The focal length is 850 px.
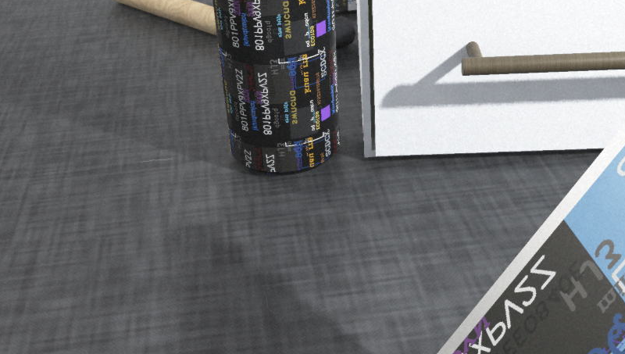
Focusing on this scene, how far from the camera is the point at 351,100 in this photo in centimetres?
67.1

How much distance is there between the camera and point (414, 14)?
52.5 cm

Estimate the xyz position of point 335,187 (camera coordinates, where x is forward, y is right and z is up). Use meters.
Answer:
(0.559, 0.015, -0.007)

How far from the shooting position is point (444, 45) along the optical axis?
535 millimetres

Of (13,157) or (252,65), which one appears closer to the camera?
(252,65)

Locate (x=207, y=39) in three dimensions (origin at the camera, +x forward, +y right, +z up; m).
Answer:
(0.803, -0.100, 0.130)

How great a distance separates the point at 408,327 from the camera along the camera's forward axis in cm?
43.6

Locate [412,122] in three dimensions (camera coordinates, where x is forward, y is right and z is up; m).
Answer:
(0.564, 0.066, 0.036)

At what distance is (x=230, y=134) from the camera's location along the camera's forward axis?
581 mm

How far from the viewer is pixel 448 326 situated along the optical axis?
435 mm

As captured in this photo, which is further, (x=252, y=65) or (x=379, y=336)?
(x=252, y=65)

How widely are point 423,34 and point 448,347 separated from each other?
0.226 m

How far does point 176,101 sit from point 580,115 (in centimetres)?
31.6

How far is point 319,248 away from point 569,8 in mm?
214

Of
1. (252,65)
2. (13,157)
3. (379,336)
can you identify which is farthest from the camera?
(13,157)

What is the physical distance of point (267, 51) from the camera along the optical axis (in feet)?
1.721

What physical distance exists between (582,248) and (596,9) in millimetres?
242

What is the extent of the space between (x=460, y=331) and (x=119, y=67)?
0.478 m

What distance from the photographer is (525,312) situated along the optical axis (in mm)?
343

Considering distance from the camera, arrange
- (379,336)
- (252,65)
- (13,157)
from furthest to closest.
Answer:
(13,157)
(252,65)
(379,336)

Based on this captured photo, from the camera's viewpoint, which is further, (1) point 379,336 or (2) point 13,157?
(2) point 13,157

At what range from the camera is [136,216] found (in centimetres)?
54.3

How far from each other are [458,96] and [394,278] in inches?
5.71
